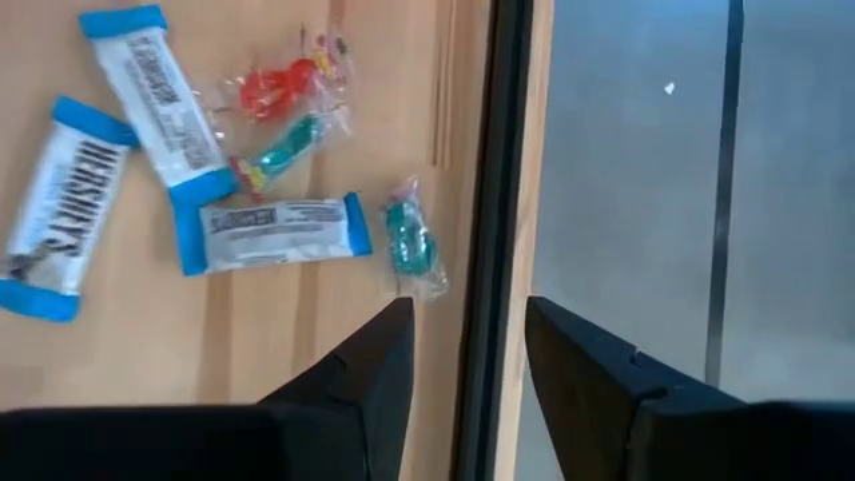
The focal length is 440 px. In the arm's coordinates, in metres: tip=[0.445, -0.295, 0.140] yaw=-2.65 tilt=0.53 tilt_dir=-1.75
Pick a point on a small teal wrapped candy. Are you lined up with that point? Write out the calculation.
Small teal wrapped candy: pixel (410, 246)
Going straight down, the gripper lands at: (368, 285)
Offset right in the image ≈ 0.020 m
Offset up in the image ≈ 0.021 m
Image right, in the arm's axes = (cos(yaw), sin(yaw)) = (cos(-2.65), sin(-2.65)) = (-0.882, -0.472)
Image up, in the arm's axes = (-sin(yaw), cos(yaw)) = (0.472, -0.882)
Move = offset right × image right + offset up × image up = 0.020 × (-0.882, -0.472) + 0.021 × (0.472, -0.882) = (-0.008, -0.028) m
Target = tip + move = (0.445, -0.295) + (-0.008, -0.028) = (0.437, -0.323) m
Distance to move = √((-0.008)² + (-0.028)²) = 0.029 m
Lined up (within 0.02 m)? 0.029 ≥ 0.02, so no
